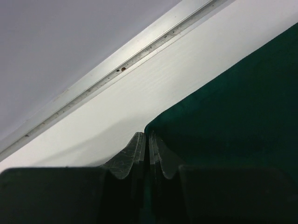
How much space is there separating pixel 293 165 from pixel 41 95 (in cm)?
33.0

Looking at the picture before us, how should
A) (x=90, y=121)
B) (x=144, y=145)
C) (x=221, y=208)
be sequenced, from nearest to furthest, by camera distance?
1. (x=221, y=208)
2. (x=144, y=145)
3. (x=90, y=121)

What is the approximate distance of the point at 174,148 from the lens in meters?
0.170

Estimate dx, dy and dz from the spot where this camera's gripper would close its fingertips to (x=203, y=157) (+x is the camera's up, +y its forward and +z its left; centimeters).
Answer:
(-2.3, 1.7, -5.4)

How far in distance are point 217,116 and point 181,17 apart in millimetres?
114

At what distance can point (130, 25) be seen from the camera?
211 mm

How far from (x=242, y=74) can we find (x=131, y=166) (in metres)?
0.124

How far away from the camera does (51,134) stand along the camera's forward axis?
11.18 inches

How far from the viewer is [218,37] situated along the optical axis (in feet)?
0.549

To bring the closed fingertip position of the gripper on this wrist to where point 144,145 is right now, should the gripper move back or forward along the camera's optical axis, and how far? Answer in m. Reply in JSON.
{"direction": "back", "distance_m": 0.031}

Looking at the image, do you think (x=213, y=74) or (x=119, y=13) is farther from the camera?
(x=119, y=13)

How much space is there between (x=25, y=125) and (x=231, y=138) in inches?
13.85

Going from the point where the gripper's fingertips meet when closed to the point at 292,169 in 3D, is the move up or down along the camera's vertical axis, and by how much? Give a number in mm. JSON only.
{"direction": "down", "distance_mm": 28}

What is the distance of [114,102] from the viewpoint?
224 millimetres

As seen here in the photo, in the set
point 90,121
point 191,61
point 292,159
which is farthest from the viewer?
point 90,121

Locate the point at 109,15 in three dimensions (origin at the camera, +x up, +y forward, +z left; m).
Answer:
(0.104, 0.197, 0.042)

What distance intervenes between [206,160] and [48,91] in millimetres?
254

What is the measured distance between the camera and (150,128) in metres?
0.167

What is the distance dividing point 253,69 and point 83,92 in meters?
0.219

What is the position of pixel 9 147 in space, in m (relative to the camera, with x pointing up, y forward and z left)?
(-0.072, 0.360, 0.275)

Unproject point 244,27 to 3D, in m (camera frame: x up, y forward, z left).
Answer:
(0.073, 0.158, -0.084)

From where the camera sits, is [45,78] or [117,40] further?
[45,78]

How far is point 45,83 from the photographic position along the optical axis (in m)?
0.269

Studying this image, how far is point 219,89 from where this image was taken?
156 mm

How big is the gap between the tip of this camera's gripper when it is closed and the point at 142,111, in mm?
62

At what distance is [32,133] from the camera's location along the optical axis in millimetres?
328

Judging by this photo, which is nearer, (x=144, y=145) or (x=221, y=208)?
(x=221, y=208)
